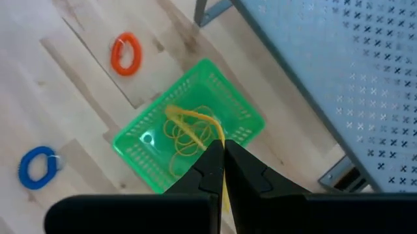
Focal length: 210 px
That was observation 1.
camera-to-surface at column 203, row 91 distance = 0.308 m
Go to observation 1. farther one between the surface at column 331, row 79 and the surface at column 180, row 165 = The surface at column 180, row 165
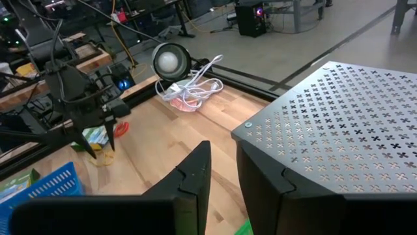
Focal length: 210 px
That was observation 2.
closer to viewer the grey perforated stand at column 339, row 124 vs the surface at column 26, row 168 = The grey perforated stand at column 339, row 124
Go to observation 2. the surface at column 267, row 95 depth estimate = 0.541 m
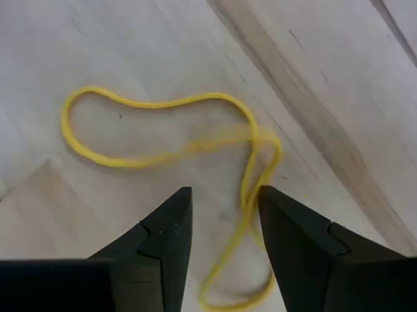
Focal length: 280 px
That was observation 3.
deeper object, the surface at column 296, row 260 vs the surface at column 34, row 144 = The surface at column 34, row 144
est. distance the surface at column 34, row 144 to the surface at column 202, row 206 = 0.074 m
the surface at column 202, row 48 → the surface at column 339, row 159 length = 0.068 m
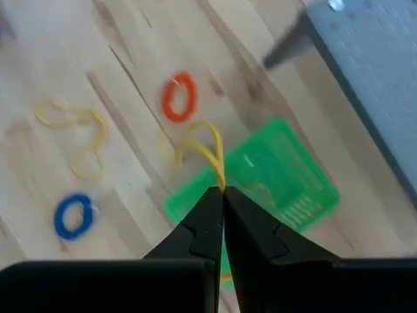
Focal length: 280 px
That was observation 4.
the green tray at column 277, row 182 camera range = 0.347 m
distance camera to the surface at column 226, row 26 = 0.353 m
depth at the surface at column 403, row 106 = 0.227 m
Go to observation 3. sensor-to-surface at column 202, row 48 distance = 0.105 m
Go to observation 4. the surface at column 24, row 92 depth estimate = 0.337 m
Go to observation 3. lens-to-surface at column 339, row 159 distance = 0.112 m
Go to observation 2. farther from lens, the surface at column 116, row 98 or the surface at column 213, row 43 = The surface at column 213, row 43
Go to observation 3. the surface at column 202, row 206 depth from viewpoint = 0.116 m
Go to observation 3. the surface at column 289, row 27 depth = 0.107 m
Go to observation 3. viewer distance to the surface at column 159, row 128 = 0.111 m
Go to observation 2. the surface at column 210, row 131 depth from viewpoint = 0.511 m
